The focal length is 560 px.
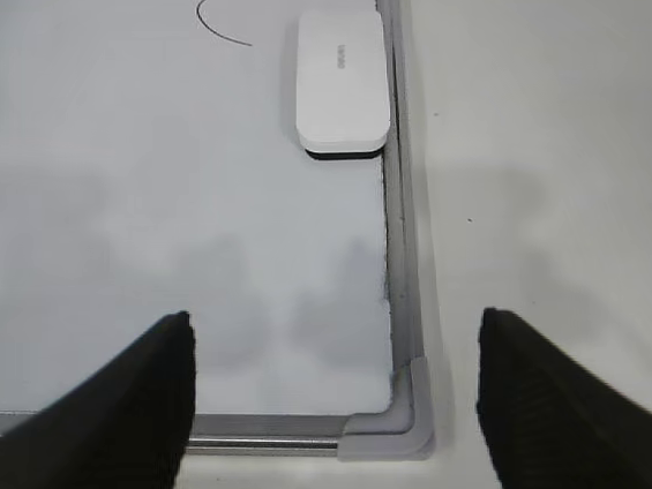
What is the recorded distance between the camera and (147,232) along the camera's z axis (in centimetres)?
35.3

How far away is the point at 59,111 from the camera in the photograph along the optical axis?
15.97 inches

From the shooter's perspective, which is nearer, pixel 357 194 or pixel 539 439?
pixel 539 439

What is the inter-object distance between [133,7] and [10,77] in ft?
0.360

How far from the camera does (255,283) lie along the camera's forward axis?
0.333m

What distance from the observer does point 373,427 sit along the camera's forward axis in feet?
0.926

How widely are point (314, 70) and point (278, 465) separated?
0.806 ft

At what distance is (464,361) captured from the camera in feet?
1.028

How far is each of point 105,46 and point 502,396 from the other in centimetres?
42.9

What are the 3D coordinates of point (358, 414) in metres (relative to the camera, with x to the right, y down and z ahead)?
(0.016, 0.085, 0.287)

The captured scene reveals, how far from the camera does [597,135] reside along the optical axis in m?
0.391

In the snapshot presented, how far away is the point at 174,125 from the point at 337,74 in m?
0.119

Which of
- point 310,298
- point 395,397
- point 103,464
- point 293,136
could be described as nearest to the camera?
point 103,464

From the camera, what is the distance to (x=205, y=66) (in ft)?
1.396

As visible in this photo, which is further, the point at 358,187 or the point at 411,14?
the point at 411,14

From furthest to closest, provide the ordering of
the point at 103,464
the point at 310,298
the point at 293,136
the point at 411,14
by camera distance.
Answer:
the point at 411,14 → the point at 293,136 → the point at 310,298 → the point at 103,464

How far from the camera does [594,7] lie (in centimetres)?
46.0

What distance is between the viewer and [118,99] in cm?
41.0

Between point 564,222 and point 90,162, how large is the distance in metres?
0.311

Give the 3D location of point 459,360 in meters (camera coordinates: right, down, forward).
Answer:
(0.074, 0.064, 0.314)

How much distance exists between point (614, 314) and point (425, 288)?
108mm

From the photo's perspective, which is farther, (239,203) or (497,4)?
(497,4)

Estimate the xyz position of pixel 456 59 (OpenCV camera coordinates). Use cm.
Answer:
(10.0, -14.3, 43.2)
